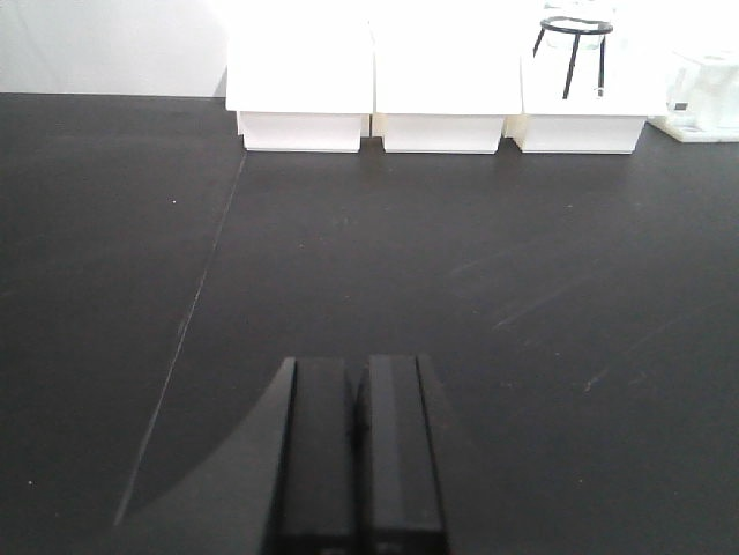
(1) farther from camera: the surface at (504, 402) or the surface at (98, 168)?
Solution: The surface at (98, 168)
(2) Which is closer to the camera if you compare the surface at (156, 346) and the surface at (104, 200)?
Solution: The surface at (156, 346)
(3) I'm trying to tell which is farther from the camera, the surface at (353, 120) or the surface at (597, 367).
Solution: The surface at (353, 120)
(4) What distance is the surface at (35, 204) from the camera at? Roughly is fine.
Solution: About 51 centimeters
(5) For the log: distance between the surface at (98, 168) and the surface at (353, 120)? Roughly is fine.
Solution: About 27 centimeters
